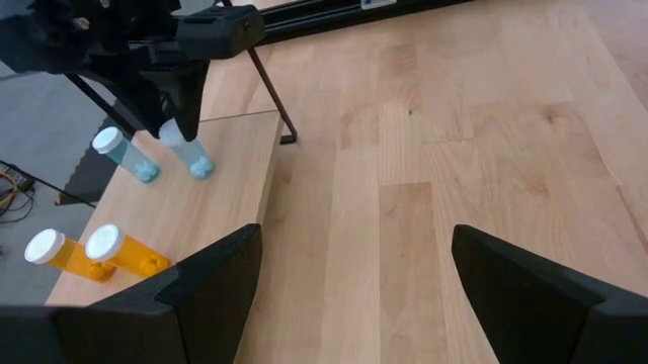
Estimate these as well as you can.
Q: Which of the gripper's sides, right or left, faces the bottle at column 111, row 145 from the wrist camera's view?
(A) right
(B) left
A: B
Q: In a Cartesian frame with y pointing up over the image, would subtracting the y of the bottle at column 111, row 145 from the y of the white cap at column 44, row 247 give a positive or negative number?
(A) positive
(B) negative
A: B
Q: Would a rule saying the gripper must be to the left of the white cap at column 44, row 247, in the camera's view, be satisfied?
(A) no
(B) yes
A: A
